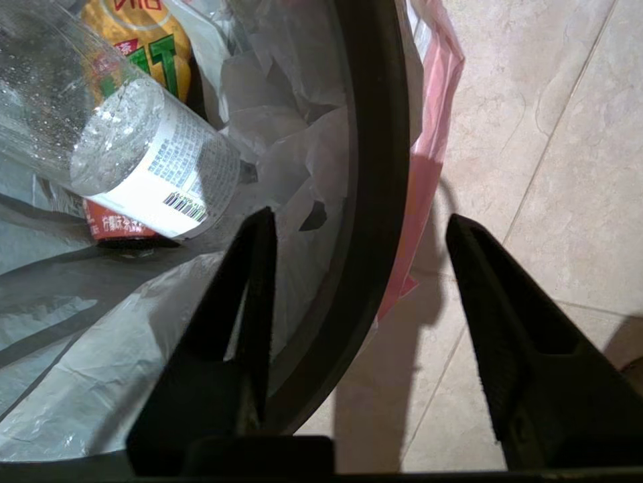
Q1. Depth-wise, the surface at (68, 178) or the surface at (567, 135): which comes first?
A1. surface at (68, 178)

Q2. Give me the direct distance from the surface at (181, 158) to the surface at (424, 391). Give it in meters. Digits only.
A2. 0.418

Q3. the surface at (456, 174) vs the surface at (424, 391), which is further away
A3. surface at (424, 391)

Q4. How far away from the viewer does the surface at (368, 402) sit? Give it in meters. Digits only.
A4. 0.513

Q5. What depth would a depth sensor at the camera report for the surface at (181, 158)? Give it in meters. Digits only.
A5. 0.206

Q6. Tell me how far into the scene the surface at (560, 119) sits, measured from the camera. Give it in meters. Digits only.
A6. 0.380

